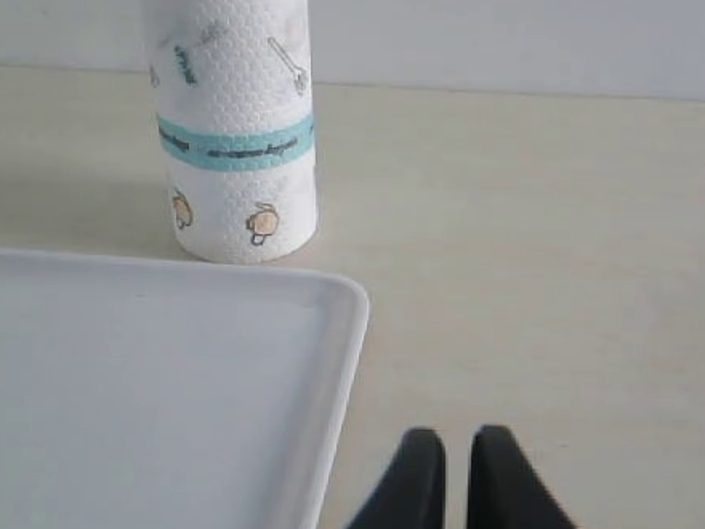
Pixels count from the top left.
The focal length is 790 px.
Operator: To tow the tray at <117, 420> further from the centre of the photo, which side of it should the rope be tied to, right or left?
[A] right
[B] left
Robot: B
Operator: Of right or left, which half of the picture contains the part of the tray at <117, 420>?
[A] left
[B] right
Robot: A
